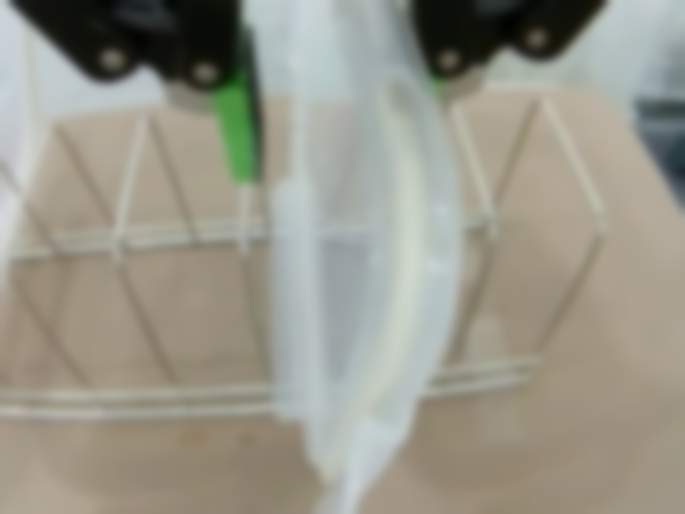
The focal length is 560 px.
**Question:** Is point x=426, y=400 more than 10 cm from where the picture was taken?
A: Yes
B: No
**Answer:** A

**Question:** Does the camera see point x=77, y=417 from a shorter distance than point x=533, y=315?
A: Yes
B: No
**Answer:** A

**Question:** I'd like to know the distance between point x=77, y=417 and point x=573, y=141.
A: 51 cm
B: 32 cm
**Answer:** B

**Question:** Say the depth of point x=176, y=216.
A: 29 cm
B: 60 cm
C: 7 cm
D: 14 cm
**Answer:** A

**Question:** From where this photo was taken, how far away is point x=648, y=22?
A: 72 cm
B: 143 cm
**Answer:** B

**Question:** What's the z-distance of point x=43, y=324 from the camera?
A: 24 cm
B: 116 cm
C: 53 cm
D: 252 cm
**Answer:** A

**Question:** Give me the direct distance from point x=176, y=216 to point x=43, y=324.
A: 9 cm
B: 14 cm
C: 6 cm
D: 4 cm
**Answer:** A

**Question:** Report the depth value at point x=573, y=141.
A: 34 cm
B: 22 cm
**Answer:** A

